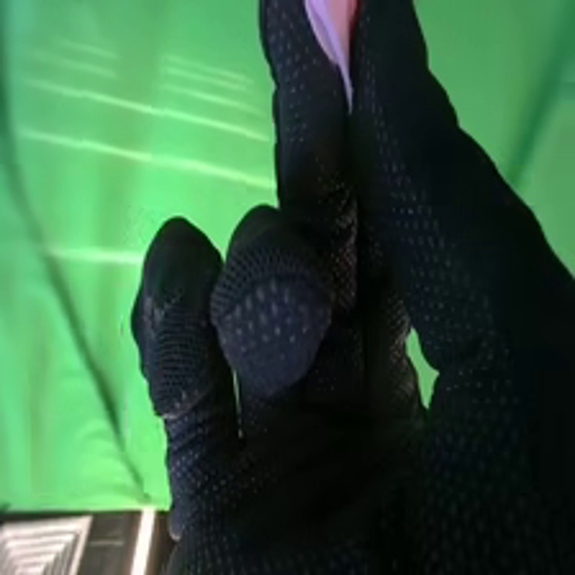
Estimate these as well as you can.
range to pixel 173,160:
0.640 metres
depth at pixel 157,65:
0.590 metres
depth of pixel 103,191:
0.629 metres
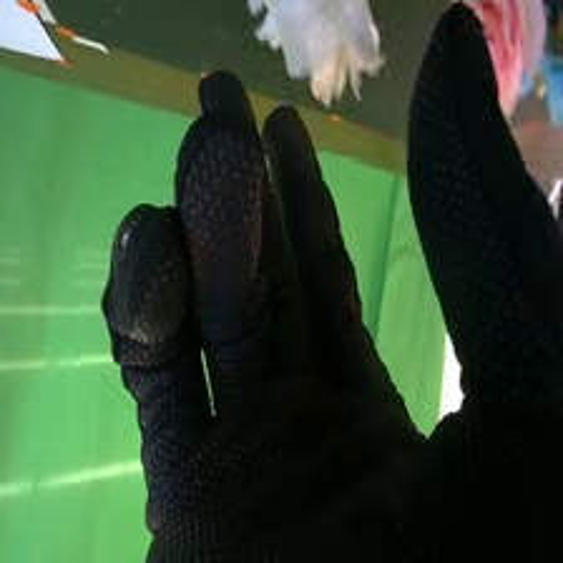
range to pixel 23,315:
0.592 metres
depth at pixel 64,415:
0.638 metres
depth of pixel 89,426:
0.658 metres
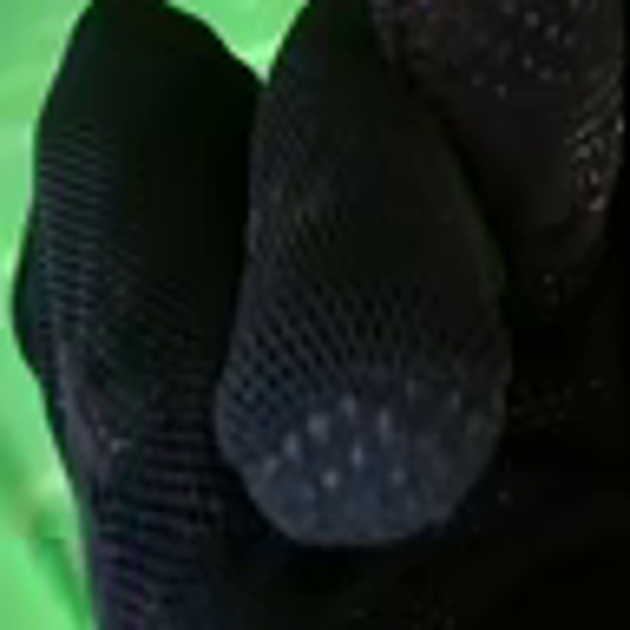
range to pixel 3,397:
0.915 metres
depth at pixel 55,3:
0.807 metres
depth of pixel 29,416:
0.917 metres
